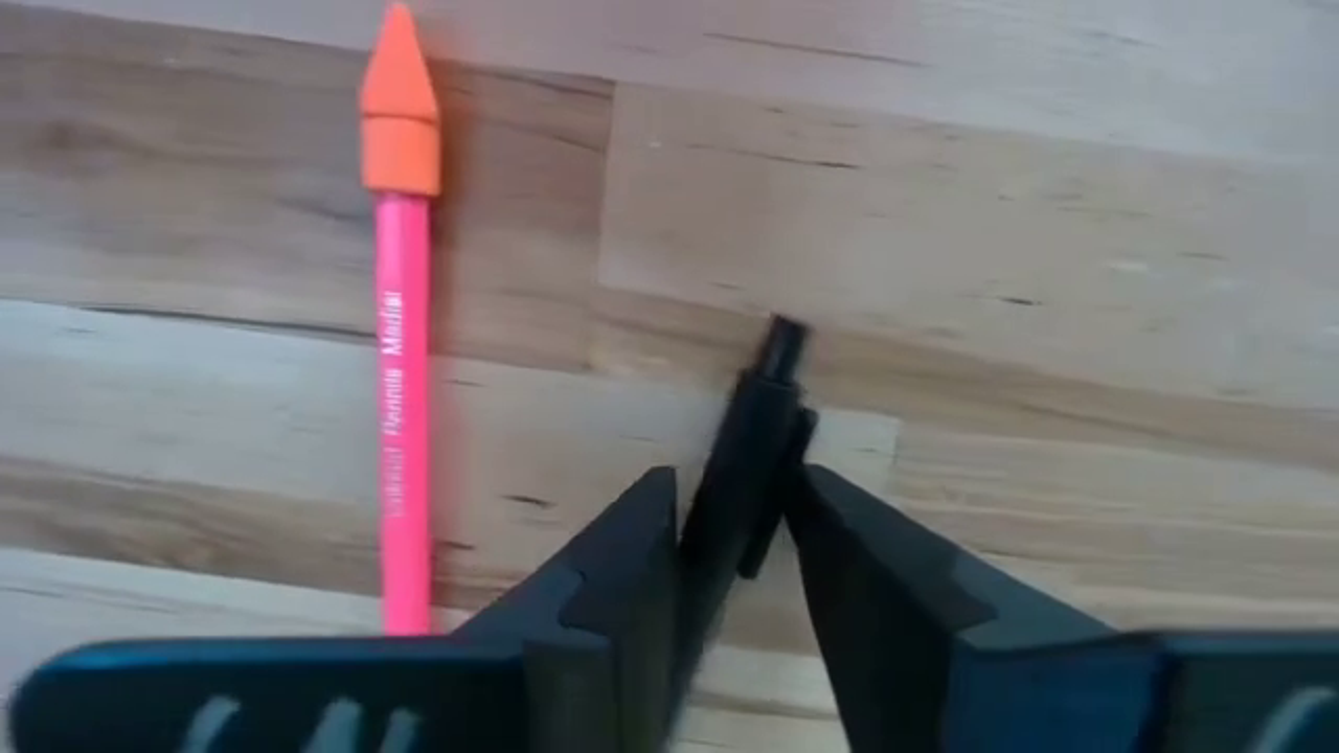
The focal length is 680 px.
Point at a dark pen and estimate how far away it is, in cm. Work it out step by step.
Pixel: (745, 452)
Opposite edges: (673, 683), (801, 324)
Apparent size = sqrt((801 - 673)**2 + (683 - 324)**2) = 381 px
Actual size ~ 6.1 cm
Distance from the camera = focal length * actual size / apparent size = 680 * 6.1 / 381 = 10.9 cm
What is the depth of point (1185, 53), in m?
0.095
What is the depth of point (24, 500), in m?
0.111
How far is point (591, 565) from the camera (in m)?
0.071
